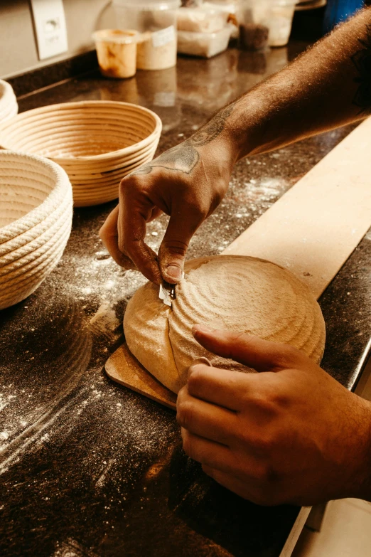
The stacked container @ (202,31) sits 165.9 centimeters from the camera.
Point (39,58) is at a depth of 142.5 centimeters.
Point (247,355) sits 64.3 centimeters from the camera.
In this image, the depth of the plastic deli container @ (204,42) is roughly 166.7 centimeters.
Of point (7,429) and point (34,40), the camera is farther from point (34,40).
